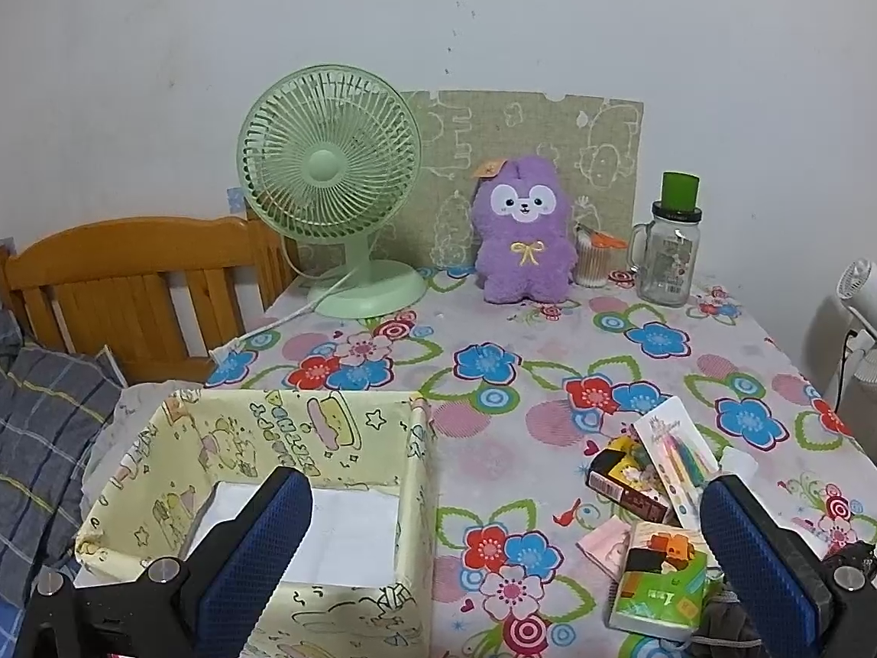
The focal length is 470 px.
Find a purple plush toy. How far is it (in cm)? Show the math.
Location: (521, 208)
Endpoints: (479, 234), (566, 227)
Span in pixels = √((566 − 479)² + (234 − 227)²) = 87 px
True span ≈ 12.2 cm
Depth = focal length × true span / span in pixels = 470 × 12.2 / 87 = 65.9 cm
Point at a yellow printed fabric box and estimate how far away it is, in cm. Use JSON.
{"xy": [351, 601], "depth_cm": 16.9}
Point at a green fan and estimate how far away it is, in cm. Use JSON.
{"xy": [330, 142], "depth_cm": 45.6}
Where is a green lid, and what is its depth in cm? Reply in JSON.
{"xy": [678, 194], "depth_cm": 58.6}
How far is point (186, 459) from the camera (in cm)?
28.3
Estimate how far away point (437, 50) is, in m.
0.599
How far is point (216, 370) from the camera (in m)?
0.484
